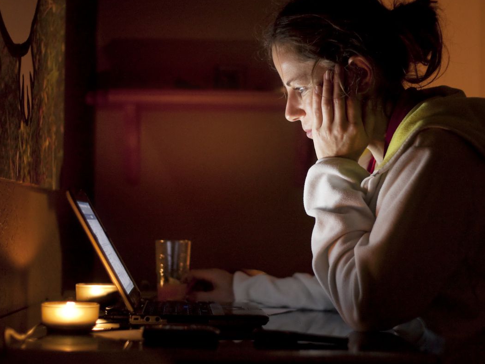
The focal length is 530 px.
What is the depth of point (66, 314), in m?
0.832
